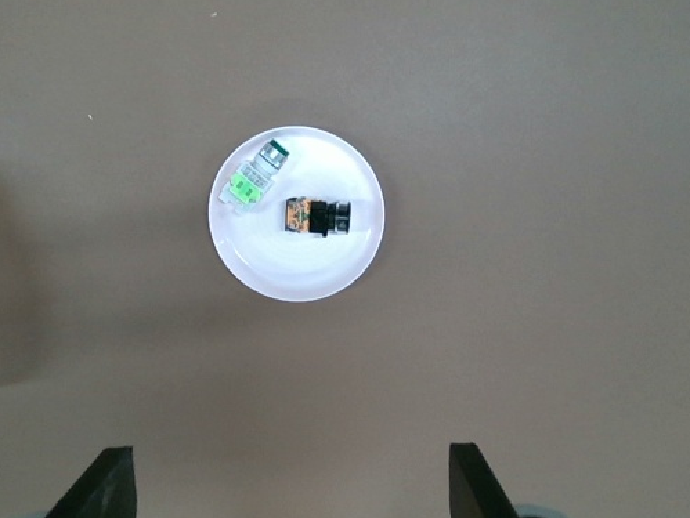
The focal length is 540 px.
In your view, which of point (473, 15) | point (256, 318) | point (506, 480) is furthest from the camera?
point (506, 480)

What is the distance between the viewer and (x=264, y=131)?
55.8 centimetres

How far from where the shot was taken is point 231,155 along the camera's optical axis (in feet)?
1.791

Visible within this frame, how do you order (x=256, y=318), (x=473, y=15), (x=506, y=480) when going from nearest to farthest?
(x=473, y=15) → (x=256, y=318) → (x=506, y=480)

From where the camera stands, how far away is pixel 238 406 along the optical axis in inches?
24.45

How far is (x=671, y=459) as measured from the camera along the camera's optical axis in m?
0.642

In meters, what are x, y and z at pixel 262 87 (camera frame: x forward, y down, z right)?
(0.549, -0.177, -0.086)

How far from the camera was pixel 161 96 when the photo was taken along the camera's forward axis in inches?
21.60

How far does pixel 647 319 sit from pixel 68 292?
2.136 feet

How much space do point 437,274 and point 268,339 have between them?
0.202 meters

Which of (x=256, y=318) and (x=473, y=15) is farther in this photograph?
(x=256, y=318)

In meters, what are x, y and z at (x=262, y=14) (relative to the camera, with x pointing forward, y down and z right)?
(0.534, -0.246, -0.084)

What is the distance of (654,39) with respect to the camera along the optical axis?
545mm

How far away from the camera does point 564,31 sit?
54.2 centimetres

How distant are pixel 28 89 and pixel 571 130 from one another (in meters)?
0.569

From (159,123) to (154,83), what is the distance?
1.60 inches

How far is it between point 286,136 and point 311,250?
0.124 meters

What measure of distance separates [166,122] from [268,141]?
0.111 m

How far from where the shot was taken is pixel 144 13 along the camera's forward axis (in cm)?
53.1

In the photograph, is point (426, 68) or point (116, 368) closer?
point (426, 68)

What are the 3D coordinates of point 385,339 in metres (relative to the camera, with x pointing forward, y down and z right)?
(0.606, 0.091, 0.045)

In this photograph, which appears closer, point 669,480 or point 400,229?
point 400,229

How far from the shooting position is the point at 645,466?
0.643 metres
